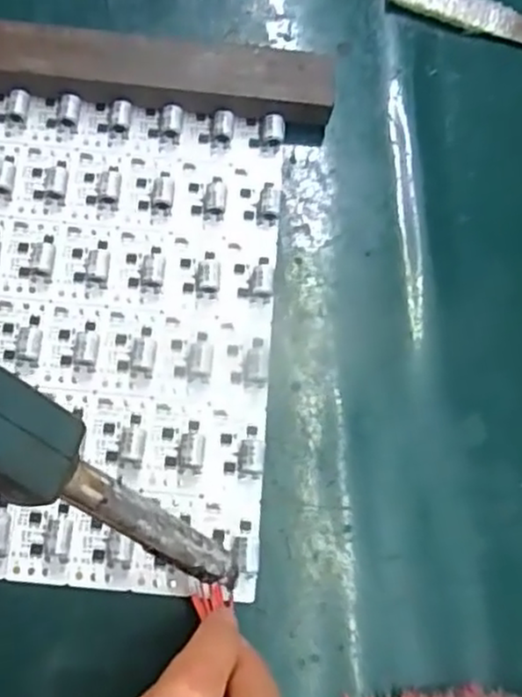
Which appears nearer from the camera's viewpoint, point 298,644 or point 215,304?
point 298,644

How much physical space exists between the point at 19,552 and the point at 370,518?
5.81 inches

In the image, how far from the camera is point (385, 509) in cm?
30.8

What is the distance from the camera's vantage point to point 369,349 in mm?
324

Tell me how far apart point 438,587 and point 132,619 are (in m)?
0.127

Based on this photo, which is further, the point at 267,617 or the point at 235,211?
the point at 235,211

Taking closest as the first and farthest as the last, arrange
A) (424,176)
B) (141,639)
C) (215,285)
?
(141,639) → (215,285) → (424,176)

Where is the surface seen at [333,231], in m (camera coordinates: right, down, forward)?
(0.034, -0.057, 0.338)

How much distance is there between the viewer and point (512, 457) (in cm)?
31.8

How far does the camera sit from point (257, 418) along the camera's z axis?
0.307 m

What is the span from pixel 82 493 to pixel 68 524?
74 mm

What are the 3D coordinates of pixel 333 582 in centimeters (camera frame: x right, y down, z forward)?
(2.9, 9.6, 29.7)

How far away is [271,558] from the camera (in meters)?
0.295

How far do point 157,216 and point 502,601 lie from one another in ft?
0.741

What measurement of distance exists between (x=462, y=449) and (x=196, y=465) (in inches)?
4.64

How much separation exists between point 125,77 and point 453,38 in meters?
0.178

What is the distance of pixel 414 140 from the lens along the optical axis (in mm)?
352

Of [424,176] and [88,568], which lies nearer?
[88,568]

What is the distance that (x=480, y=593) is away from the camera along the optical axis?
0.303 meters

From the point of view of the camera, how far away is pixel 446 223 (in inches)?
13.61

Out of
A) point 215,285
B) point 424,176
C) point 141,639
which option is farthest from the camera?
point 424,176

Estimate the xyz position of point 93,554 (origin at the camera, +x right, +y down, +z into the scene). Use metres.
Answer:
(-0.069, 0.084, 0.286)

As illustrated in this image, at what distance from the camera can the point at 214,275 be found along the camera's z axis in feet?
1.031
